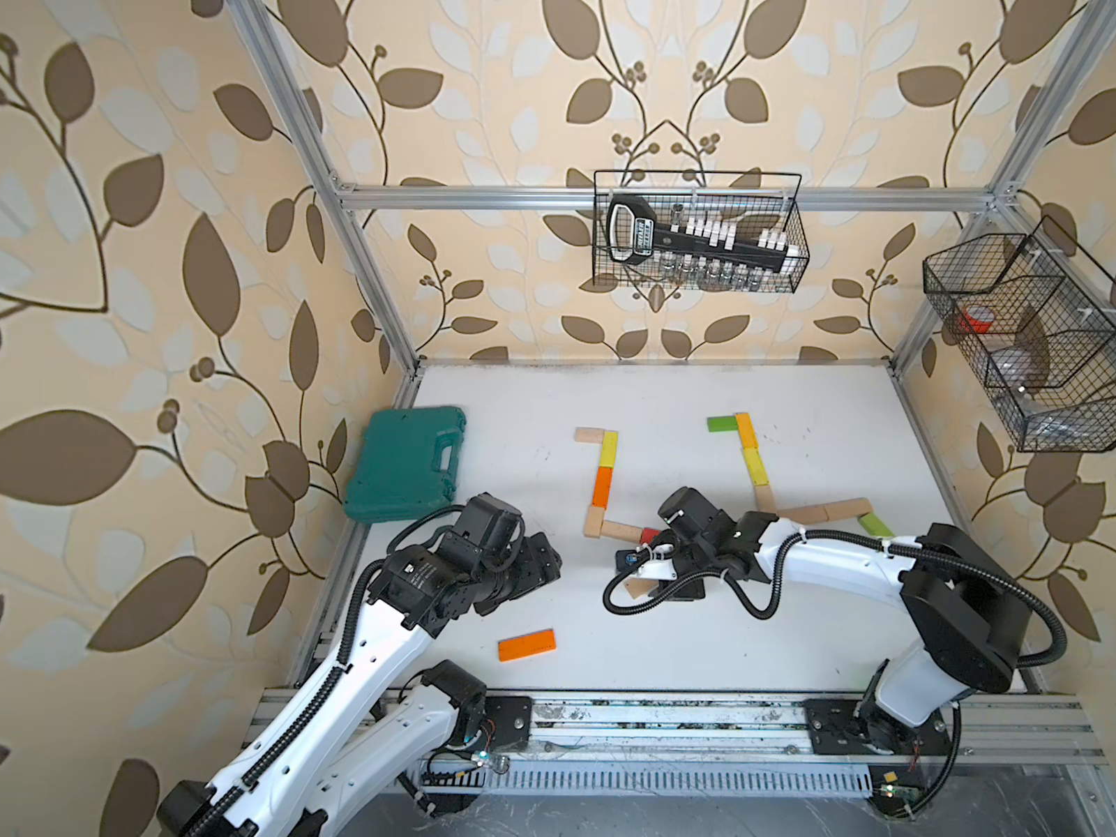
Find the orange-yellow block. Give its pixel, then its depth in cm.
(745, 423), 110.1 cm
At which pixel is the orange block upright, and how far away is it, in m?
(600, 494), 1.006 m
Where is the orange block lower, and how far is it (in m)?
(542, 642), 0.830 m
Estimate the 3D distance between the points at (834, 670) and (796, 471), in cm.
36.8
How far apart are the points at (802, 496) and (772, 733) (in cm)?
41.4
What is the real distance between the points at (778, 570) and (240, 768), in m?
0.512
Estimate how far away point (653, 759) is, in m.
0.728
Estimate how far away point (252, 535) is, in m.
0.758
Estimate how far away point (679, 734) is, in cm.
75.0
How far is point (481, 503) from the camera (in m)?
0.564
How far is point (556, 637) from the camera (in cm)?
84.2
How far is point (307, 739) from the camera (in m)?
0.418
